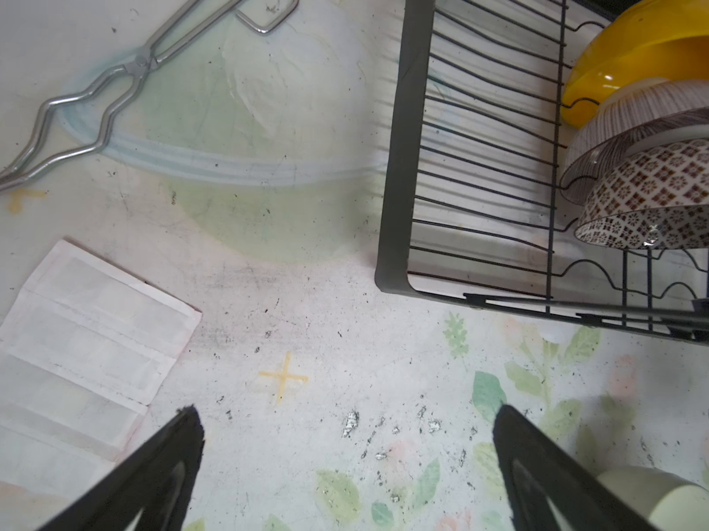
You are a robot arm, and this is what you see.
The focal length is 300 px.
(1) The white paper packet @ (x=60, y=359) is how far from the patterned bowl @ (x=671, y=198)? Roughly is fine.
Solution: Approx. 373 mm.
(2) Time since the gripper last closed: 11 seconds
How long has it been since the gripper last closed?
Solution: It has been 11 seconds since the gripper last closed.
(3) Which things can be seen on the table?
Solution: There are metal tongs, a dark wire rack holding bowls, a flat white paper-like item and a pale rounded object at the lower right.
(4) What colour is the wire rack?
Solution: The wire rack is dark grey.
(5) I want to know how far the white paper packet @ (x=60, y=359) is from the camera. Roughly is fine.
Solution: Approx. 169 mm.
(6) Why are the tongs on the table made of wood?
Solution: The tongs aren't wooden; they look like shiny metal.
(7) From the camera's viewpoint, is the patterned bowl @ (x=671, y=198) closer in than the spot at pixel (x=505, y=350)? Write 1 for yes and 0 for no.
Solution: 1
